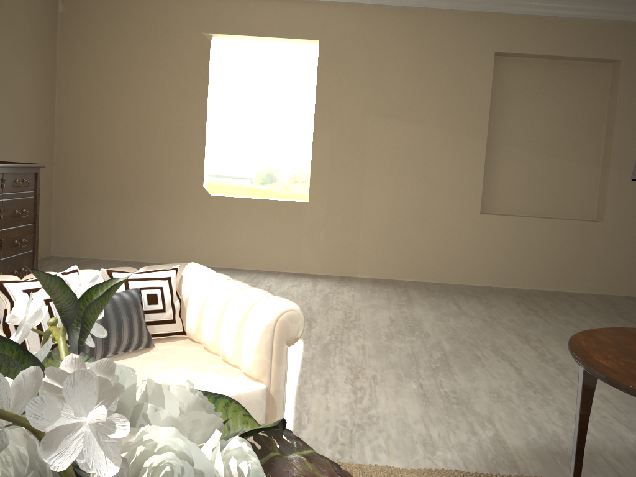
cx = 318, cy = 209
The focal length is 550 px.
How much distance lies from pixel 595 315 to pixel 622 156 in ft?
4.80

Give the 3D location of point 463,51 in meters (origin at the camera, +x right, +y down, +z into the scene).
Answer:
(1.19, -1.29, 4.51)

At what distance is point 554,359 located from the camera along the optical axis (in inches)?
113

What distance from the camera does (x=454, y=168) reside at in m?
4.58

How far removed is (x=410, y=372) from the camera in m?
2.53

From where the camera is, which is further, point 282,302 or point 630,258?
point 630,258

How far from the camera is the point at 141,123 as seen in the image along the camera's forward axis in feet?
15.1

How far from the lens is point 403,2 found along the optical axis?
446 centimetres

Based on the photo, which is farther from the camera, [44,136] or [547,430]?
[44,136]

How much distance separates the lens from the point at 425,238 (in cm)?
463

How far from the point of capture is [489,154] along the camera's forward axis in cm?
471

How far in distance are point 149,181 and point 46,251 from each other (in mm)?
1050

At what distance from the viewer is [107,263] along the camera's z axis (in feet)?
14.9

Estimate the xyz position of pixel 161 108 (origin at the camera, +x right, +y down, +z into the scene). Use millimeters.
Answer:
(-1302, -839, 4585)

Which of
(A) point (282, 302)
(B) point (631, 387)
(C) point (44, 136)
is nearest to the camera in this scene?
(B) point (631, 387)

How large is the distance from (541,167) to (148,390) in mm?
4706

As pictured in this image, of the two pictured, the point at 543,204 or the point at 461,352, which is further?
the point at 543,204

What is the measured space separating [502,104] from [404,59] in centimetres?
94

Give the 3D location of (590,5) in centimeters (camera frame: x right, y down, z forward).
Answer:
(219, -164, 443)

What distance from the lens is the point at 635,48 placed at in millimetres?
4479

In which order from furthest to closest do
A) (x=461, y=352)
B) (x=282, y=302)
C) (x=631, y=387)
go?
(x=461, y=352), (x=282, y=302), (x=631, y=387)

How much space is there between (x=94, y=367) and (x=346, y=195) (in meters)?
4.23

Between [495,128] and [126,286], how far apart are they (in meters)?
3.80
